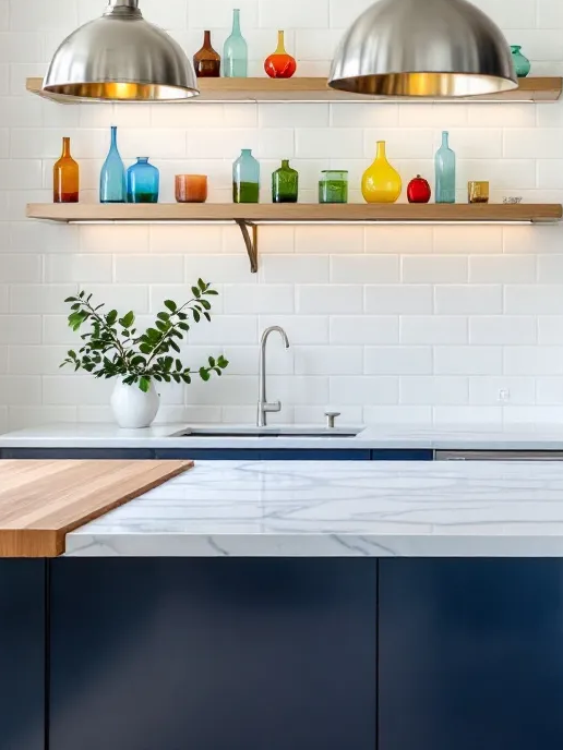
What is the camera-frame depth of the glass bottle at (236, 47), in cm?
477.3
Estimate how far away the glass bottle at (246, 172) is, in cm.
472.3
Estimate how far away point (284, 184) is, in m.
4.73
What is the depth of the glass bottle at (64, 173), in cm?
478.5
